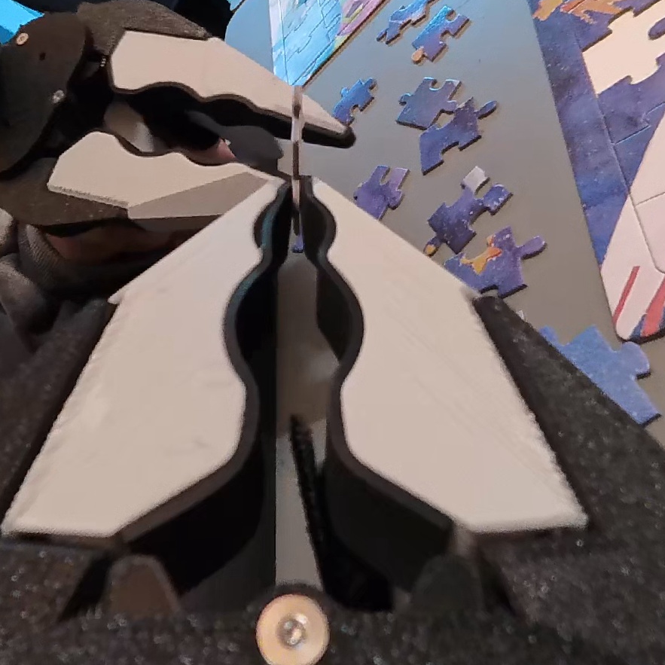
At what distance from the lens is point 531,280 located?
0.20 m

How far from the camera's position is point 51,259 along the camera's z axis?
0.984 ft

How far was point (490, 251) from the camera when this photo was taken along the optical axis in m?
0.22

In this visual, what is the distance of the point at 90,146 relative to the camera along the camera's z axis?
0.20 meters

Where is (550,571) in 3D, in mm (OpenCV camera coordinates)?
(21, 22, 65)

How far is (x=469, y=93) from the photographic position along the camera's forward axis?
270 millimetres

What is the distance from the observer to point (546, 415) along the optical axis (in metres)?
0.08

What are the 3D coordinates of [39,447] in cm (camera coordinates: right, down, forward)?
(-3.5, 1.3, 7.3)

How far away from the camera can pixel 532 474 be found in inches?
2.88

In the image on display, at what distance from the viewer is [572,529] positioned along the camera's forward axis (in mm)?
69

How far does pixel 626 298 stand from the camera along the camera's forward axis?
176 mm
